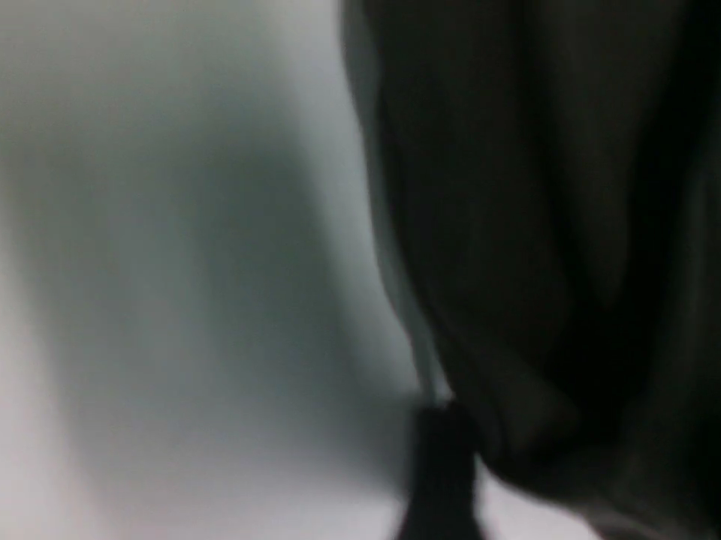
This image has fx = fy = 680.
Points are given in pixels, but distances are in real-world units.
- the spot at pixel x=22, y=73 → the spot at pixel x=369, y=364 length: 0.07m
- the spot at pixel x=369, y=364 distance from lens: 0.11m
- distance camera to the spot at pixel x=1, y=506: 0.11m
- distance between the spot at pixel x=72, y=99 and the spot at pixel x=252, y=163: 0.03m
